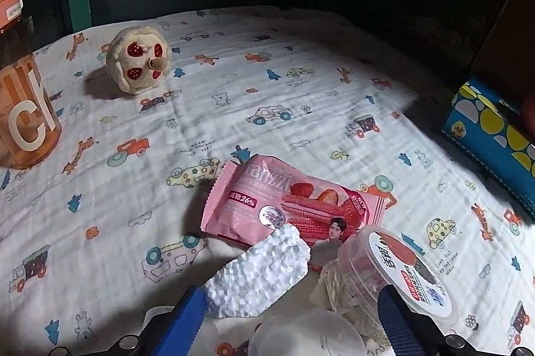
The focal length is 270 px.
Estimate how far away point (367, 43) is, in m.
0.489
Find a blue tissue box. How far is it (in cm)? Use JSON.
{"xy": [468, 127], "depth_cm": 28.6}
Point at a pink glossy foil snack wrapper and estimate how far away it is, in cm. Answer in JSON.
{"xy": [262, 194], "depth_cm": 19.6}
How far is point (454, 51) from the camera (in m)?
0.436
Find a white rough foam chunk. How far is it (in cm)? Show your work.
Position in the image: (250, 283)
Opposite edges: (241, 255), (273, 302)
Size in the image = √((273 − 241)² + (302 − 255)²) = 57 px
True size ≈ 3.0 cm
Depth = focal length × true size ÷ size in the image = 270 × 3.0 ÷ 57 = 14.2 cm
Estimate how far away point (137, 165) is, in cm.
21.3
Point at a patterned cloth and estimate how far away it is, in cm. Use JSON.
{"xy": [61, 251], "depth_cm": 15.7}
